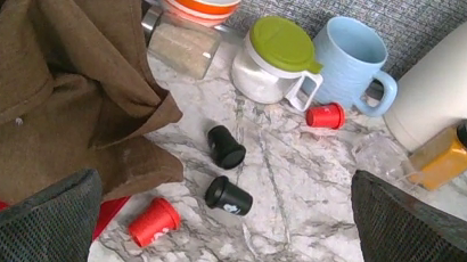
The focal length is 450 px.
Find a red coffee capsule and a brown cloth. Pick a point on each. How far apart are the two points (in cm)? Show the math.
Red coffee capsule: pixel (158, 219), depth ≈ 40.6 cm
Brown cloth: pixel (55, 97), depth ≈ 38.9 cm
Difference in the image plane ≈ 14.1 cm
Depth difference = 40.6 − 38.9 = 1.7 cm
Straight-line distance = √(difference in the image plane² + depth difference²) = √(14.1² + 1.7²) = 14.2 cm
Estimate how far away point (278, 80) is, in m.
0.54
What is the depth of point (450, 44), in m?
0.56
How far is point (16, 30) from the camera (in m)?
0.32
